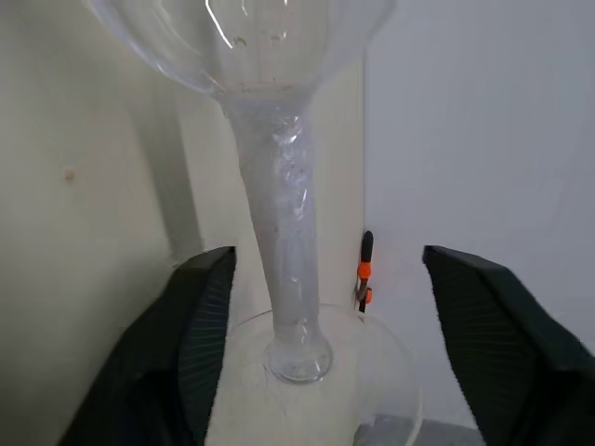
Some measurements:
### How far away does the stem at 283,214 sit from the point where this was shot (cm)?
9.5

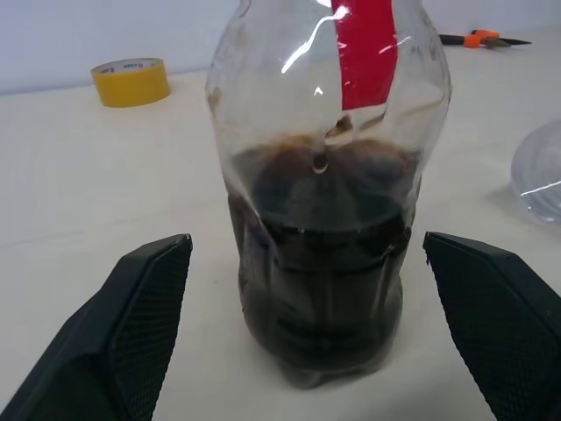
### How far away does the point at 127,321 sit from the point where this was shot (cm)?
6.2

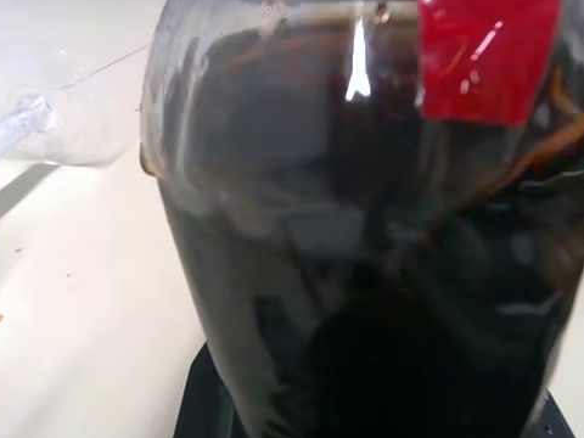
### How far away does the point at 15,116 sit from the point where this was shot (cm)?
23.9

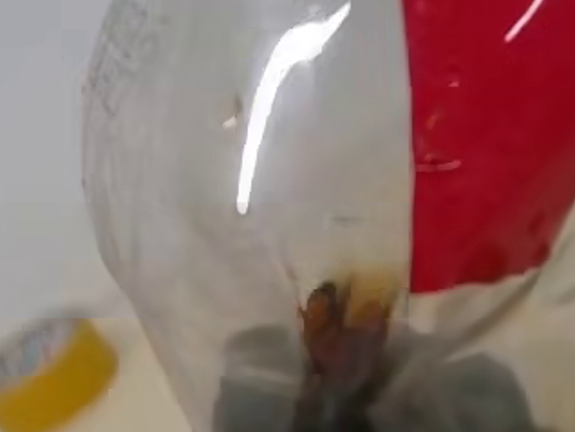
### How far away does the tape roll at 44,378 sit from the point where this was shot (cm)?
41.7

